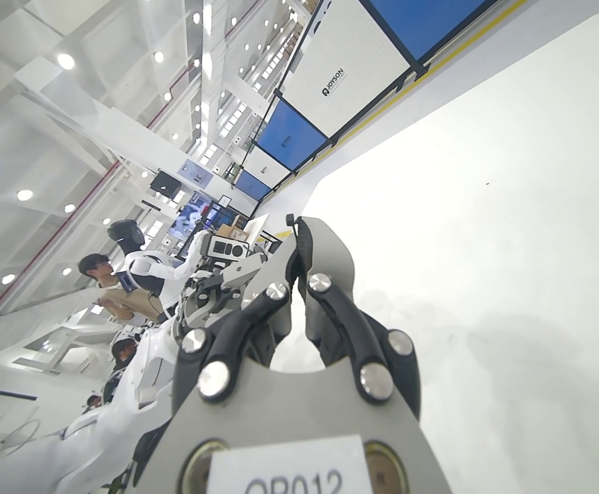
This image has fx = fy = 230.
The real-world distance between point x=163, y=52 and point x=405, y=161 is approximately 7.21 m.
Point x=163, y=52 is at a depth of 5.02 m.
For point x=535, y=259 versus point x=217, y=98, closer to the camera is point x=535, y=259.
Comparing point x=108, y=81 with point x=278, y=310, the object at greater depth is point x=108, y=81.
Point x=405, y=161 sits 0.40 m from the camera.
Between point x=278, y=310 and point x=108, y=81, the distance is 6.73 m.
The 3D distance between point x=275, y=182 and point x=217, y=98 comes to 3.85 m.
